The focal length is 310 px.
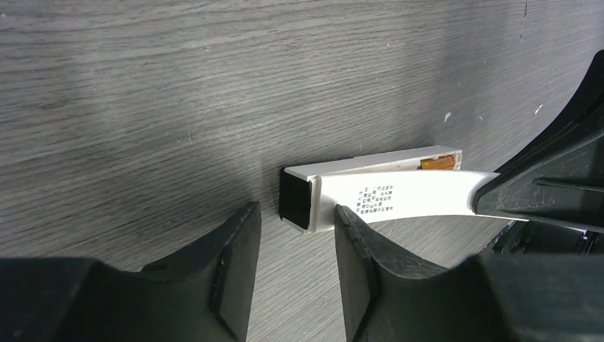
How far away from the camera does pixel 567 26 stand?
382 millimetres

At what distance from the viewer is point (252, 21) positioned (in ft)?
0.42

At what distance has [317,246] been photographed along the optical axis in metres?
0.19

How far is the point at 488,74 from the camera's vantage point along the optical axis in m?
0.28

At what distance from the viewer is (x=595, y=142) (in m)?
0.17

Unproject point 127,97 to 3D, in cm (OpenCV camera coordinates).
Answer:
(-6.1, -2.6, 10.8)

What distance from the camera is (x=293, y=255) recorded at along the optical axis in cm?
17.7

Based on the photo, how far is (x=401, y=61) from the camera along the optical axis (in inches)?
7.74

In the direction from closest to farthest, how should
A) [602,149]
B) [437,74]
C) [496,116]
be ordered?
[602,149], [437,74], [496,116]

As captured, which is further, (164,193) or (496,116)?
(496,116)

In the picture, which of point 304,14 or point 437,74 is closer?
point 304,14

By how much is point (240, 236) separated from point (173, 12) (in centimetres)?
8.3

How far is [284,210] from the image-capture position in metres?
0.16

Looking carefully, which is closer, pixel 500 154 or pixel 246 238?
pixel 246 238

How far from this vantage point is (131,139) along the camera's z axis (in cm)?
11.1

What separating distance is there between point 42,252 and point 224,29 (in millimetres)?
103

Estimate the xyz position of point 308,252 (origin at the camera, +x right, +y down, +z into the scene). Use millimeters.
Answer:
(4, 49, 185)

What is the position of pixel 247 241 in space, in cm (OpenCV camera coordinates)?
(-1.9, 2.5, 11.0)

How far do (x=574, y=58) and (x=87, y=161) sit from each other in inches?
22.90

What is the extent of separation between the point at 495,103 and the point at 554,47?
0.16 metres

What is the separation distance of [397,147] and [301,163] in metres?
0.09

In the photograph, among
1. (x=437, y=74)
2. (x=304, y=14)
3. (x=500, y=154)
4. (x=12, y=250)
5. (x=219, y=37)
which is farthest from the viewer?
(x=500, y=154)
